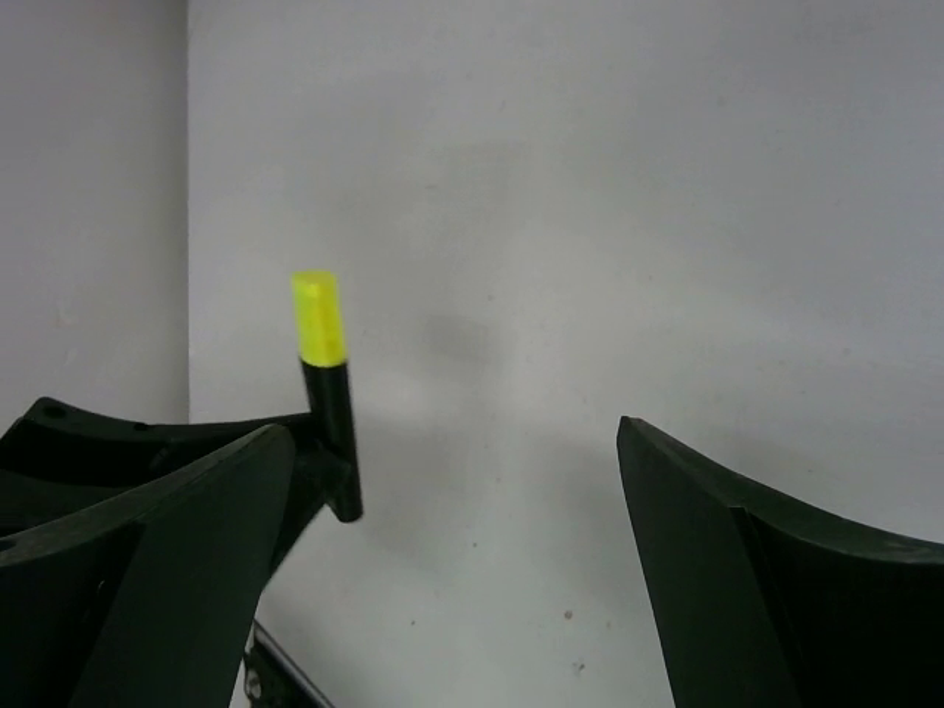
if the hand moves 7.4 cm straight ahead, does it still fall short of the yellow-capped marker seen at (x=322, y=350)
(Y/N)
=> N
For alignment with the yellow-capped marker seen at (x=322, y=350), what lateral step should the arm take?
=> left by 5.0 cm
